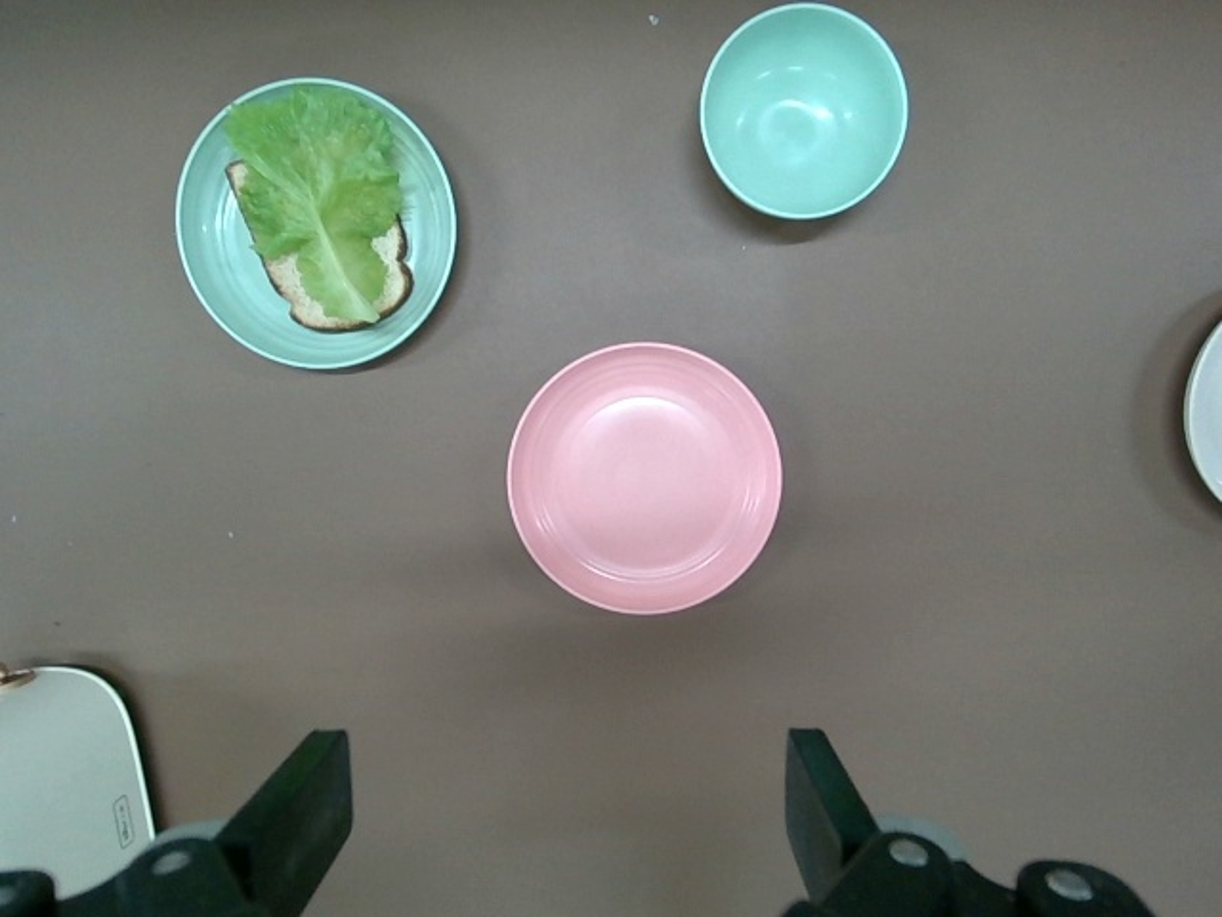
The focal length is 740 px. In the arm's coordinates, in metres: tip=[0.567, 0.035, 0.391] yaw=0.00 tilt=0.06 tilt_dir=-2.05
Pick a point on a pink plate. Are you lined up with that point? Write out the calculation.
Pink plate: at (642, 453)
Spot straight below the gripper: (618, 475)
Error right in the picture ≈ 0.018 m
Error up in the picture ≈ 0.016 m
Picture right, in the arm's axes = (cos(yaw), sin(yaw)) = (cos(0.00), sin(0.00)) = (1.000, 0.000)
Picture up, in the arm's axes = (-sin(yaw), cos(yaw)) = (0.000, 1.000)
Move = error right × picture right + error up × picture up = 0.018 × (1.000, 0.000) + 0.016 × (0.000, 1.000) = (0.018, 0.016) m
New position = tip + move = (0.567, 0.035) + (0.018, 0.016) = (0.585, 0.051) m
Length of the move = √(0.018² + 0.016²) = 0.024 m
Lined up (within 0.02 m)? 0.024 ≥ 0.02, so no
